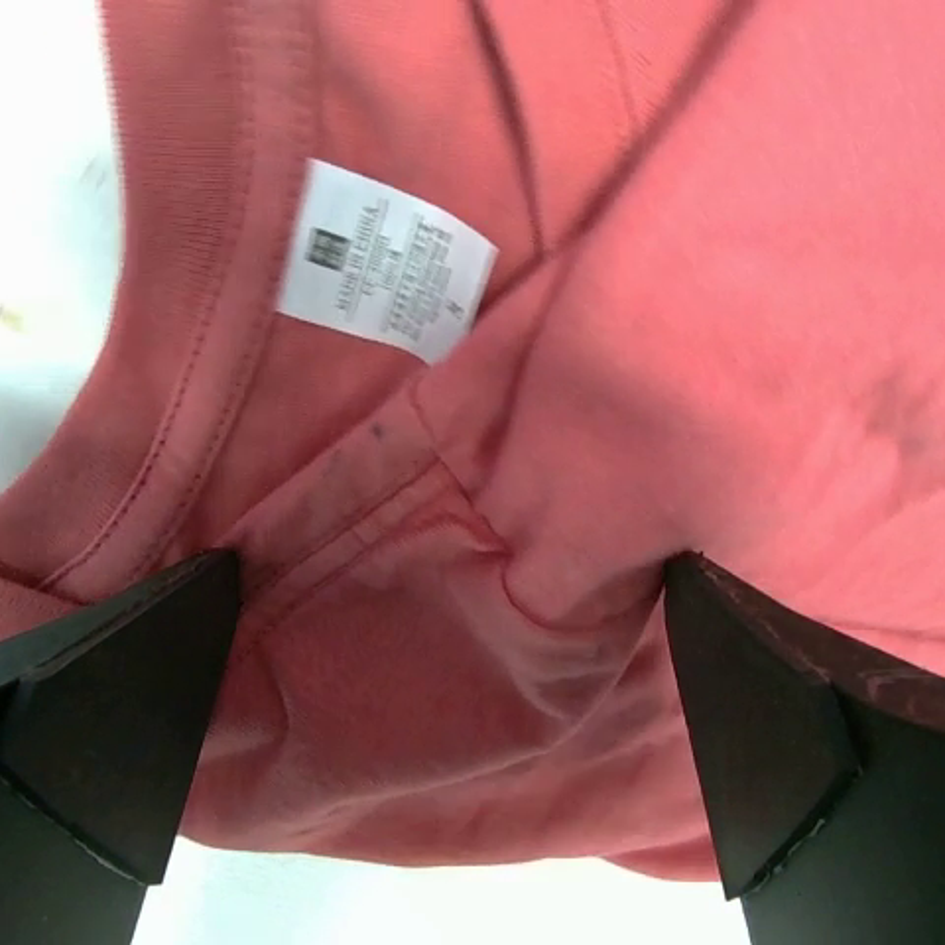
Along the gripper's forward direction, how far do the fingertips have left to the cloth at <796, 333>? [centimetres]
2.2cm.
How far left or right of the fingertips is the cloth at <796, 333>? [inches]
Right: 2.4in.
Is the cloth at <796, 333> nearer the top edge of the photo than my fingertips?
Yes.
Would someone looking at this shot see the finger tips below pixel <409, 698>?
No.
